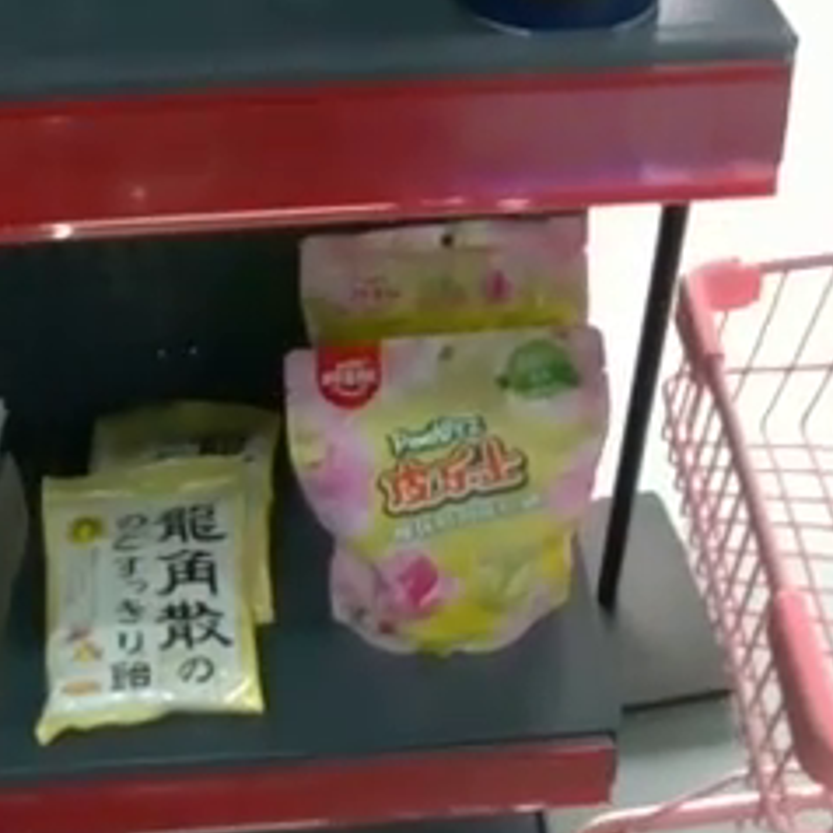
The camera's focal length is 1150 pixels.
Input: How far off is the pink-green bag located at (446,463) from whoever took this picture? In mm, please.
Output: The depth is 622 millimeters.
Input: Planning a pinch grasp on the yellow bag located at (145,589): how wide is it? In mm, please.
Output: It's about 122 millimeters across.
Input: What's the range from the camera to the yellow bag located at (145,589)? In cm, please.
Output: Depth: 72.3 centimeters.
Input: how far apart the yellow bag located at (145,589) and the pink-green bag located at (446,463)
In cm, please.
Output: Roughly 22.1 centimeters in a straight line.
